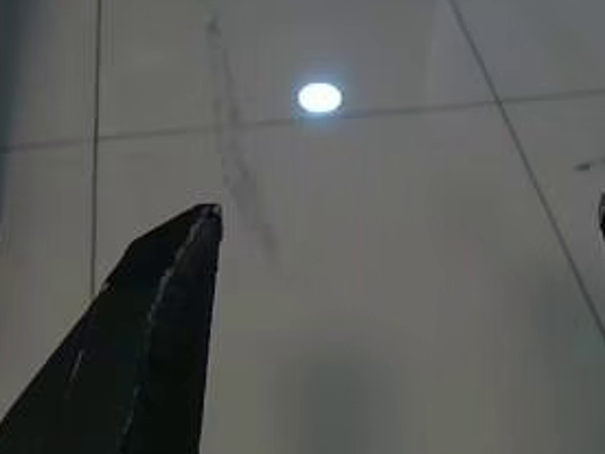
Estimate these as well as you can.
Query: Depth estimate for the surface at (215,51), please. Measure in inches. Format: JSON
Result: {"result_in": 49.5}
Query: Looking at this photo, what's the depth of the surface at (555,169)? Measure in inches. Format: JSON
Result: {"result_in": 44.3}
Query: Length of the straight line joining the surface at (27,112) and the surface at (141,194)? Measure in inches. Format: JSON
Result: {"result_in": 8.7}
Query: What's the as-the-crow-flies distance from the surface at (531,200) to the surface at (215,51)? Measure in inches. Format: JSON
Result: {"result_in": 19.3}
Query: Depth comparison between the surface at (27,112) and the surface at (130,411): which is farther? Format: JSON
Result: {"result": "surface at (27,112)"}
Query: Compute the depth of the surface at (531,200) in camera coordinates. Measure in inches. Format: JSON
Result: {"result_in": 42.9}
